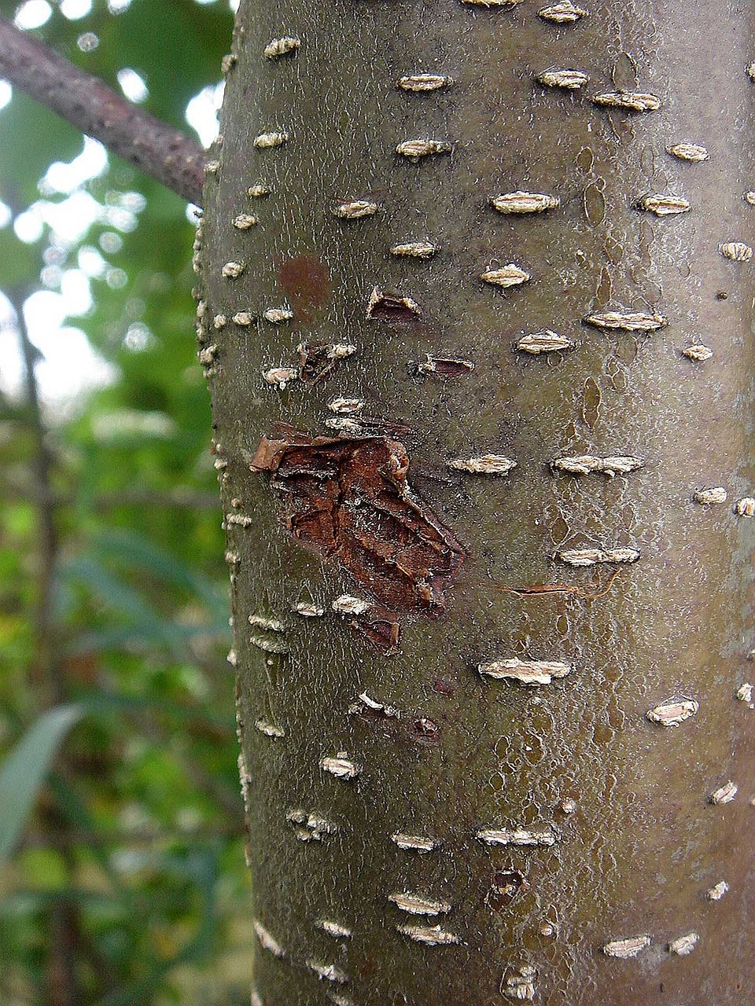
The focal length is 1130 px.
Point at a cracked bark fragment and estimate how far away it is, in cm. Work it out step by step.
Position in the image: (363, 518)
Edges: (267, 438), (442, 607)
Size in the image = √((442 − 267)² + (607 − 438)²) = 243 px
True size ≈ 3.0 cm
Distance = focal length × true size / size in the image = 1130 × 3.0 / 243 = 14.0 cm
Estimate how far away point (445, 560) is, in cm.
13.6
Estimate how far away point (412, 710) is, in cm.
13.7
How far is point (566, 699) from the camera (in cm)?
13.5
